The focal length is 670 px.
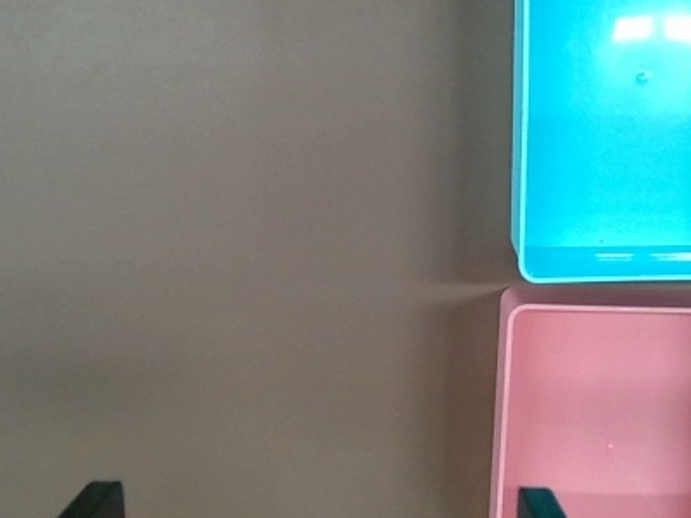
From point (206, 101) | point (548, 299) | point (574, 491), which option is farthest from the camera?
point (574, 491)

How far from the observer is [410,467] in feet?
2.15

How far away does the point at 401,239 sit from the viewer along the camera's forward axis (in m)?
0.61

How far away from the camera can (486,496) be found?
2.145 feet

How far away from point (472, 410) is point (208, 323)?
10.46 inches

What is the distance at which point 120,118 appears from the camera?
613mm

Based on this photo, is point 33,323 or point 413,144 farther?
point 33,323

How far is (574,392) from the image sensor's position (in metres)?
0.62

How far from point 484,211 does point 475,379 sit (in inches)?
6.29

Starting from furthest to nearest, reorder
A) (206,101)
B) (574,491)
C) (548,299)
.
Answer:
(574,491) → (206,101) → (548,299)

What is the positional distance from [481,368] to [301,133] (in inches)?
10.82

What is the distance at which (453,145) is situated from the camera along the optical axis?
1.943ft

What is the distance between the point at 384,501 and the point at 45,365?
0.36 meters

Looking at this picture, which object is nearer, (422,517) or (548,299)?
(548,299)

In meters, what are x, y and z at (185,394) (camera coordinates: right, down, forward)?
(-0.156, 0.133, 0.659)

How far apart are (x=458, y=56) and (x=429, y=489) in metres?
0.41

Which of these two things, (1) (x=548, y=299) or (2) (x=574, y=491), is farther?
(2) (x=574, y=491)

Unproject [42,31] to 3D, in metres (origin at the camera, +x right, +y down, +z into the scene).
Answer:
(-0.271, -0.203, 0.604)

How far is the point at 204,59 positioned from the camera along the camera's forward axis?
1.958ft

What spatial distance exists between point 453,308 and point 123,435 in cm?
35.1

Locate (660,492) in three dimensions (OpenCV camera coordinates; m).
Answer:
(0.307, 0.228, 0.636)

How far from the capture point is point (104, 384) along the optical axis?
665mm

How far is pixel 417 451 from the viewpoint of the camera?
650 mm
